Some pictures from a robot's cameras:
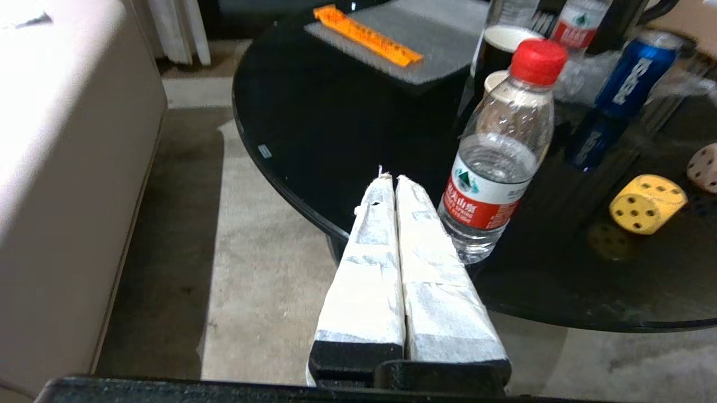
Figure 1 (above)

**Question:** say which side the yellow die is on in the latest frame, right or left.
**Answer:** Right

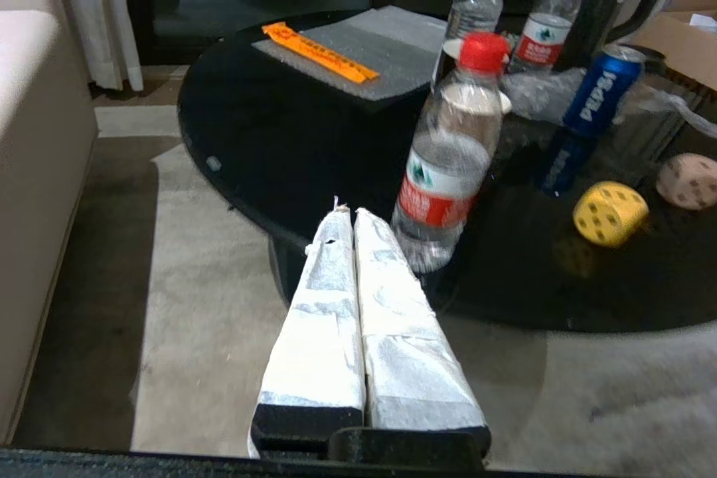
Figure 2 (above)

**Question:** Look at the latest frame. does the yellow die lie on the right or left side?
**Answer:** Right

